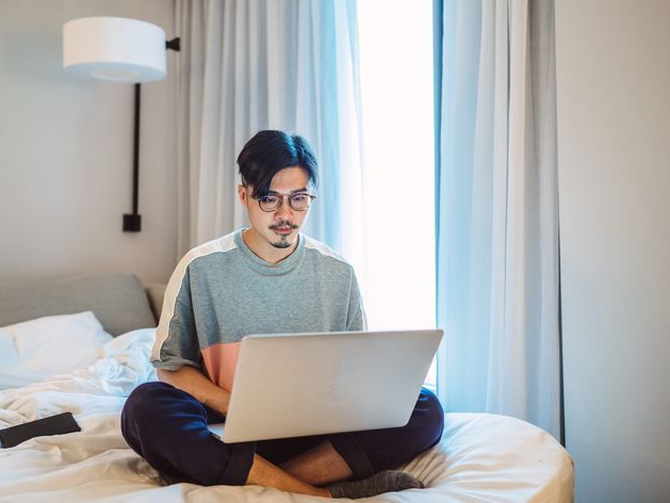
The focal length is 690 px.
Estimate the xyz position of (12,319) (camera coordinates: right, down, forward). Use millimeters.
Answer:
(-1120, 235, 2333)

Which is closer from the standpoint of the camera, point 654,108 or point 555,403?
point 654,108

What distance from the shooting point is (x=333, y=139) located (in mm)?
2635

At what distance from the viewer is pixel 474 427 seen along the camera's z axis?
161 centimetres

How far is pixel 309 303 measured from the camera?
1.61 m

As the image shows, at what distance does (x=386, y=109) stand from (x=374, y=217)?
15.9 inches

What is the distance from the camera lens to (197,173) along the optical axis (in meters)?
3.17

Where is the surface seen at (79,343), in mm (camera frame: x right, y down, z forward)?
(-869, 313, 2295)

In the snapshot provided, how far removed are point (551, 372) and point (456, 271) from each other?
440mm

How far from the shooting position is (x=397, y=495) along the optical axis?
1292 millimetres

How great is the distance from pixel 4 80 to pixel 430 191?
1.72 meters

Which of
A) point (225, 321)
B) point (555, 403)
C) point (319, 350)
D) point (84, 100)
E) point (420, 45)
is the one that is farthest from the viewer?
point (84, 100)

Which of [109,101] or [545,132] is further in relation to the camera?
[109,101]

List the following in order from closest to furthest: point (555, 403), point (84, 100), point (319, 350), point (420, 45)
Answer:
1. point (319, 350)
2. point (555, 403)
3. point (420, 45)
4. point (84, 100)

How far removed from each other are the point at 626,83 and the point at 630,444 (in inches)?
35.7

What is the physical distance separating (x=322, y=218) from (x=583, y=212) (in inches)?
41.6

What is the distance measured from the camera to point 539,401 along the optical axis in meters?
2.03

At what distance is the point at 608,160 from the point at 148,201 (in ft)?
7.06

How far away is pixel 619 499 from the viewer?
5.90ft

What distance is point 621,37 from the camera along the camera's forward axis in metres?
1.74

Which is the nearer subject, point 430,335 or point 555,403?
point 430,335

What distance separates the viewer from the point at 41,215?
279 centimetres

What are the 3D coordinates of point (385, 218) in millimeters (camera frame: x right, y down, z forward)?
(185, -120, 2549)
